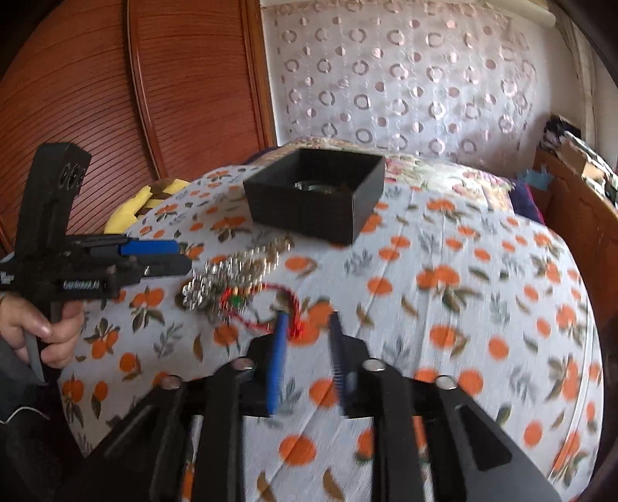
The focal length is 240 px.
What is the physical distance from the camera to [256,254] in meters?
0.24

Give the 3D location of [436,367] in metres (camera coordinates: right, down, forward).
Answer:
(0.087, 0.073, 0.132)

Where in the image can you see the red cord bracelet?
[278,305]

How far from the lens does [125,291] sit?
0.703 feet

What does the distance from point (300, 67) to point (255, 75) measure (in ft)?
3.08

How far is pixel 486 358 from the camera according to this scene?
4.98 inches

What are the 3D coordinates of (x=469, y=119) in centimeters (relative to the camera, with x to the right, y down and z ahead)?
(129.4, -113.1, 131.8)

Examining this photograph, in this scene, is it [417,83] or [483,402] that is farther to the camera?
[417,83]

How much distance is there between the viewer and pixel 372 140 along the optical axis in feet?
6.12

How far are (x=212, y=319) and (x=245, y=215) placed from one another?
0.16m

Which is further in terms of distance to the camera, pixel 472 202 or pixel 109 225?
pixel 109 225

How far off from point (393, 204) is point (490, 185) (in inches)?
41.39

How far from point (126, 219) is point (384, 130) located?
1.98m

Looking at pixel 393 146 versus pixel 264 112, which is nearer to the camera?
pixel 264 112

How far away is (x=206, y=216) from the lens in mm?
311

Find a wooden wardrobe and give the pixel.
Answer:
(116,97)

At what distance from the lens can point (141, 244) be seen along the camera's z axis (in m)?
0.18

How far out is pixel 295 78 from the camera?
1.72m

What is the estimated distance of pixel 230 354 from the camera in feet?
0.52
